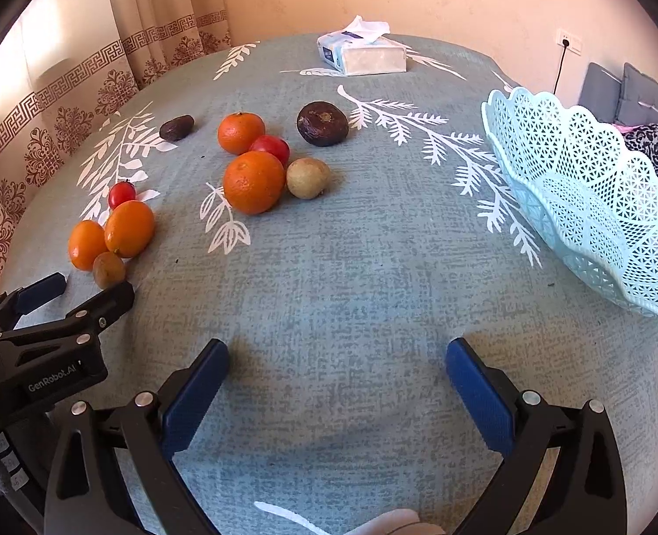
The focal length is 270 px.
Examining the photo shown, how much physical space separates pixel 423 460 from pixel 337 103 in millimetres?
290

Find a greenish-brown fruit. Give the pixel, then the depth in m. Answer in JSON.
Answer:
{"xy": [308, 178], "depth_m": 0.149}

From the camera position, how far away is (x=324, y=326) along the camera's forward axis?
0.383 ft

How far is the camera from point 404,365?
104 mm

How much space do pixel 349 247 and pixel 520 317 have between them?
0.321 feet

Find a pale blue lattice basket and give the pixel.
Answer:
(600, 199)

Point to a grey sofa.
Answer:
[635, 99]

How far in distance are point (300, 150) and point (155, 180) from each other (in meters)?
0.136

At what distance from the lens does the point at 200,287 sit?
13.5 centimetres

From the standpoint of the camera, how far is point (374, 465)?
0.081m

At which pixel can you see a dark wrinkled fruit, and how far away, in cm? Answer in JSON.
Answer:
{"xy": [323, 124], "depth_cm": 18.2}

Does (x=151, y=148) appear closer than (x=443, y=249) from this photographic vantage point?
No

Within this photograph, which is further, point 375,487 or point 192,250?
point 192,250

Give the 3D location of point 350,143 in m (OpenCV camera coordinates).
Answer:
(0.016, -0.096, 0.194)

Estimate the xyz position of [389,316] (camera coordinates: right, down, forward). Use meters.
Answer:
(0.027, 0.022, 0.117)

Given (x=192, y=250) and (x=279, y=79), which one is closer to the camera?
(x=192, y=250)

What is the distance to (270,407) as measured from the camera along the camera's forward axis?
0.097 m

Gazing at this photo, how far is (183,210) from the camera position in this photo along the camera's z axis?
171 mm

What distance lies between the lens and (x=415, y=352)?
0.107 metres

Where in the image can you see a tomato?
(270,148)

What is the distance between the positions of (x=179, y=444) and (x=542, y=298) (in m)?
0.176

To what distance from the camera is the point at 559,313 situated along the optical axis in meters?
0.106

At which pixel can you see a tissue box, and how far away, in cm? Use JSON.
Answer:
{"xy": [363, 53], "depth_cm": 25.8}
